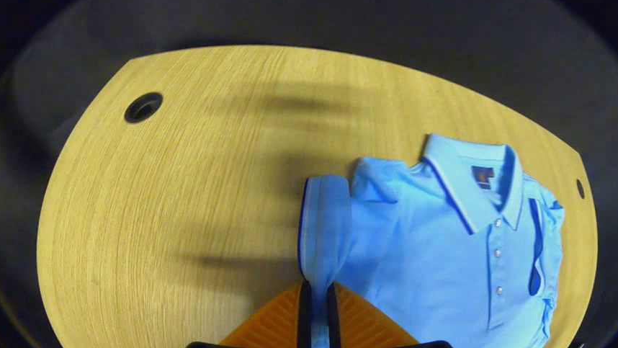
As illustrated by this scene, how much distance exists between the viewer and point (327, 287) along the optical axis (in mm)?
132

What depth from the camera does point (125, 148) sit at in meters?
0.196

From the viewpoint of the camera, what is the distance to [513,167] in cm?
21.1

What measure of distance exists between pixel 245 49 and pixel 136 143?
0.642ft

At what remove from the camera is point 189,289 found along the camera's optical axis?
0.143 meters

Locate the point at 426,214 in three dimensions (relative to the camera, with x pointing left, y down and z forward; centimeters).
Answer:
(-10.7, 3.9, 18.8)

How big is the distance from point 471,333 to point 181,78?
470 millimetres

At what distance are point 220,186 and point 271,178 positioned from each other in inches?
1.78

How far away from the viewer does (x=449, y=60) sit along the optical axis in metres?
0.248

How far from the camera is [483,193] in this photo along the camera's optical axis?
7.75 inches

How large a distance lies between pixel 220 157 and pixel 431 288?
231 millimetres

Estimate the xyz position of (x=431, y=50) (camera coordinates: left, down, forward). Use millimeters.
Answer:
(-163, -199, 242)

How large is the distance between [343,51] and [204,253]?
32.0 cm

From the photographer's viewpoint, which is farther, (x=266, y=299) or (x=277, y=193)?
(x=277, y=193)

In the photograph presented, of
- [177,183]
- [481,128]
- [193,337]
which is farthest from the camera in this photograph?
[481,128]

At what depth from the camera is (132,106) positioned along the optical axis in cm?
22.2

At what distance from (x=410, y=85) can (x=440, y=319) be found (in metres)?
0.308

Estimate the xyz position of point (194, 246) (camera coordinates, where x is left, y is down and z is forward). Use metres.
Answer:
(0.093, 0.064, 0.161)

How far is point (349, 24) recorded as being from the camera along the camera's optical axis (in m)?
0.228

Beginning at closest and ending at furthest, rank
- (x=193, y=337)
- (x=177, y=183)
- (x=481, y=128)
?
(x=193, y=337) < (x=177, y=183) < (x=481, y=128)

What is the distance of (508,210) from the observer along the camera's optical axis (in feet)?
0.620

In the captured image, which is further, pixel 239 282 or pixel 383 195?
pixel 383 195

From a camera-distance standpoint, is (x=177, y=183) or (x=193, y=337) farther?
(x=177, y=183)
